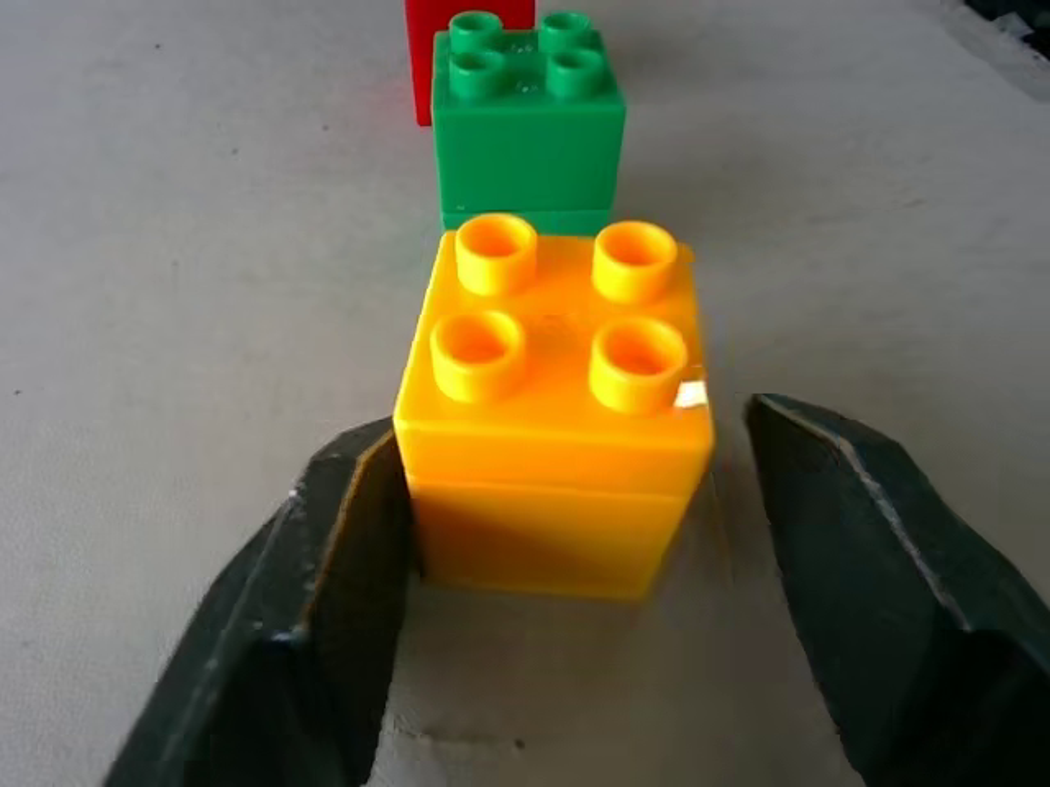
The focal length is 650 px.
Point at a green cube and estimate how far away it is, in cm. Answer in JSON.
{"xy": [530, 110], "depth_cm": 10.2}
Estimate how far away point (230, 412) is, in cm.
10.8
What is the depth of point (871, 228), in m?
0.142
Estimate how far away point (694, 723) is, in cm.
7.8
